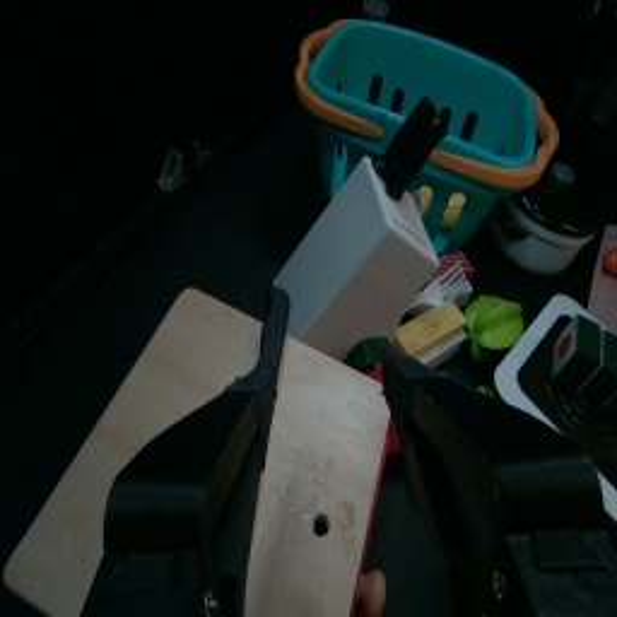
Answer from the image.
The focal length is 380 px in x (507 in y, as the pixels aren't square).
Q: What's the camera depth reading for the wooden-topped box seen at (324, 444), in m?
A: 0.21 m
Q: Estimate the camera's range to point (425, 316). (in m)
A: 0.37 m
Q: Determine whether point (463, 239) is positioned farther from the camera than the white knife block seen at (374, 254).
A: yes
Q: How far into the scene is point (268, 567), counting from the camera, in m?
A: 0.18 m
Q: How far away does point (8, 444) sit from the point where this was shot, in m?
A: 0.31 m
